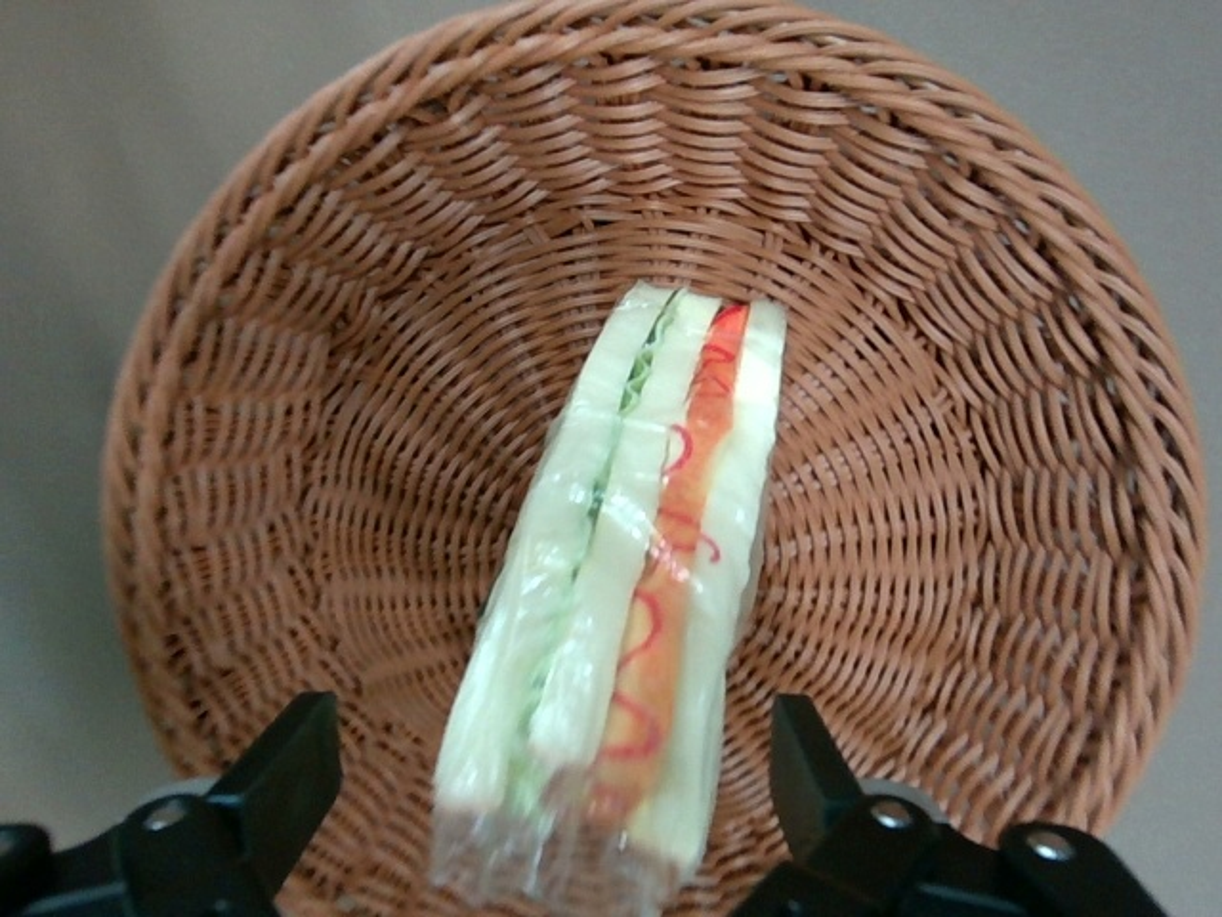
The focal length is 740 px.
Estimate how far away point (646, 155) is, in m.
0.207
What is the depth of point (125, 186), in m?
0.245
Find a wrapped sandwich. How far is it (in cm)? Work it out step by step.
Location: (623, 591)
Edge pixels: (497, 578), (743, 624)
Span in the image = √((743 - 497)² + (624 - 578)²) = 250 px
Actual span ≈ 5.3 cm
Distance = focal length · actual span / span in the image = 740 · 5.3 / 250 = 15.7 cm
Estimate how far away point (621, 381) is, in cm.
18.6
